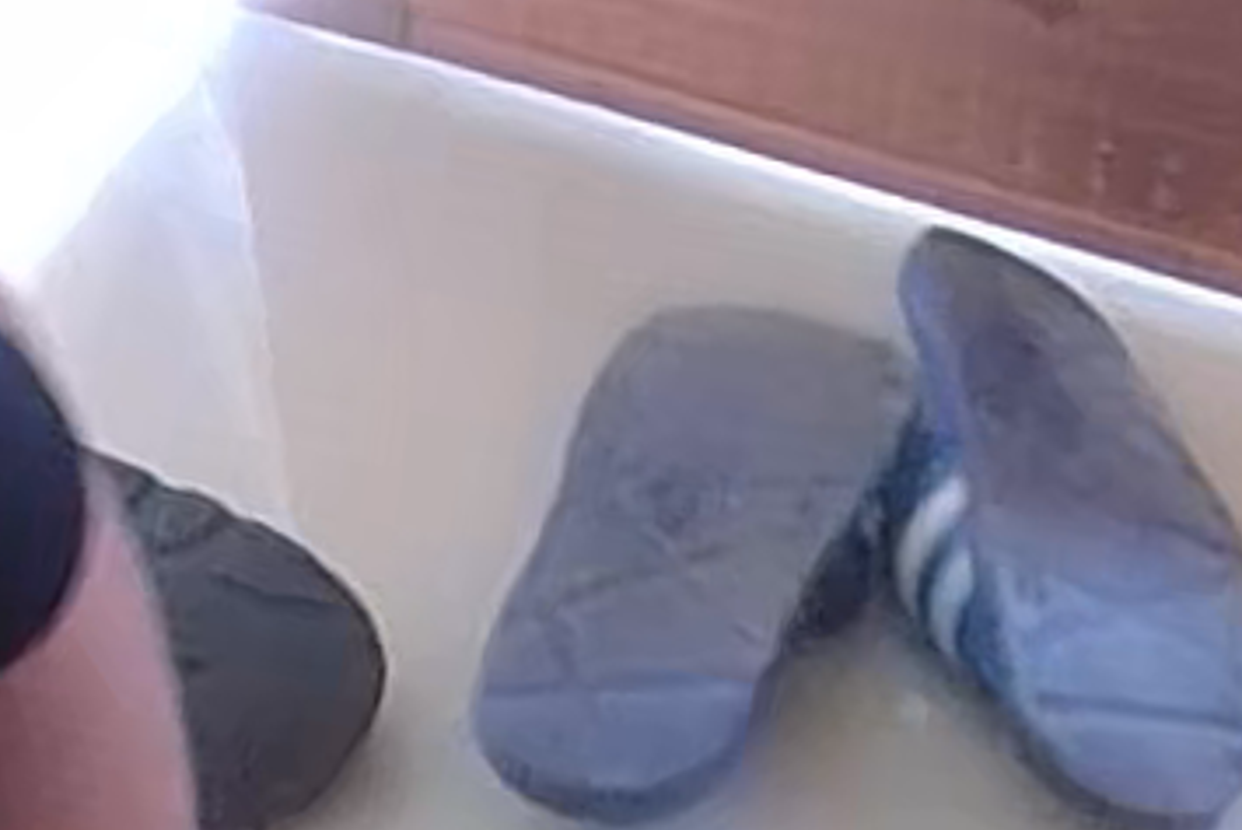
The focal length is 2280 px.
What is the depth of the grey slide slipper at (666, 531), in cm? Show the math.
Edges: (793, 312), (590, 821)
Physical span parallel to the image plane ≈ 18.1 cm
Span in the image = √((793 - 590)² + (821 - 312)²) = 548 px
Distance = focal length · physical span / span in the image = 2280 · 18.1 / 548 = 75.3 cm
